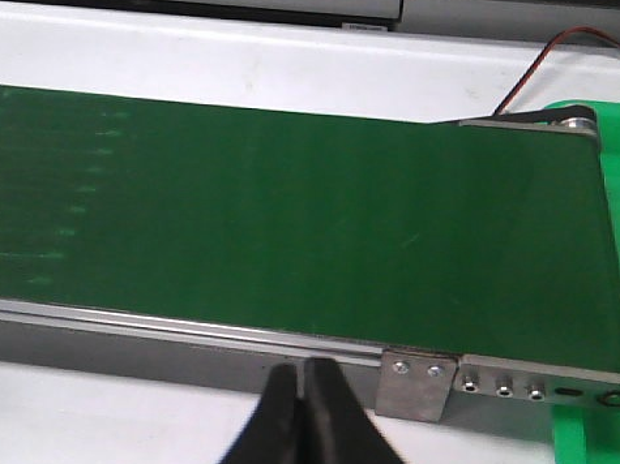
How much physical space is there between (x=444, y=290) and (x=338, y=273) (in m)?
0.05

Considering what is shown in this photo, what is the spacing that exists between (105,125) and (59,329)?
125 mm

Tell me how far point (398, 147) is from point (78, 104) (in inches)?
7.50

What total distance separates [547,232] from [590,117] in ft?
0.30

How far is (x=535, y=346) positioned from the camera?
285mm

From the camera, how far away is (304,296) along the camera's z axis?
302mm

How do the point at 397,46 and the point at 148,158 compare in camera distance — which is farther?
the point at 397,46

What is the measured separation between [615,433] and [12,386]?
315mm

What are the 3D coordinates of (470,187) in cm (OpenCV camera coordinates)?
(8.5, -2.4, 34.4)

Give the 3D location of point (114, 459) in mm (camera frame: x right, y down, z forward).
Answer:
(-99, 115, 323)

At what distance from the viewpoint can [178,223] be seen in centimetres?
32.9

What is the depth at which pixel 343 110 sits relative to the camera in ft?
1.58

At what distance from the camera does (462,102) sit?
1.600ft

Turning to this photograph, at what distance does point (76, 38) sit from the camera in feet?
1.76

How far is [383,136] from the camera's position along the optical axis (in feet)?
1.21

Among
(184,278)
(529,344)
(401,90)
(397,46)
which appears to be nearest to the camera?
(529,344)

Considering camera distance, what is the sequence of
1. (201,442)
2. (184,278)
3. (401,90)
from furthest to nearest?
(401,90)
(201,442)
(184,278)

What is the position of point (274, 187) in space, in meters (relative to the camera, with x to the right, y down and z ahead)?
(-0.019, -0.024, 0.344)

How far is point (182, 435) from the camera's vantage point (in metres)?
0.33

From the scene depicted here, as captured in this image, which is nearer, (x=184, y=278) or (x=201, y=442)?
(x=184, y=278)

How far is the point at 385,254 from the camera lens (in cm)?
31.7

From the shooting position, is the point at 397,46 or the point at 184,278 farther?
the point at 397,46

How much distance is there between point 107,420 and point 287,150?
174mm
